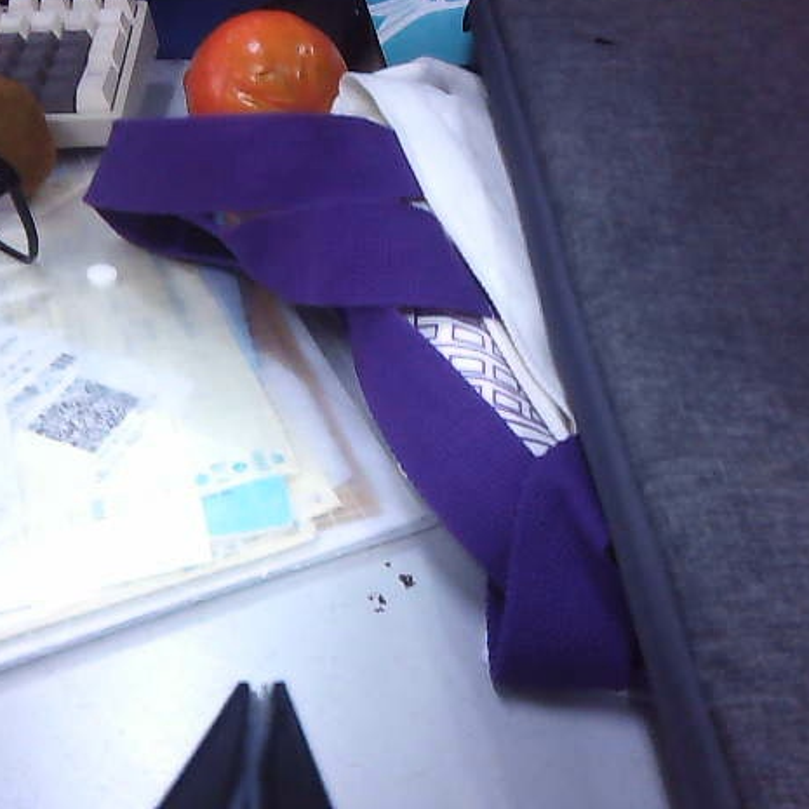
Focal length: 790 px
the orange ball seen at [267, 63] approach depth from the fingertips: 31.9 centimetres
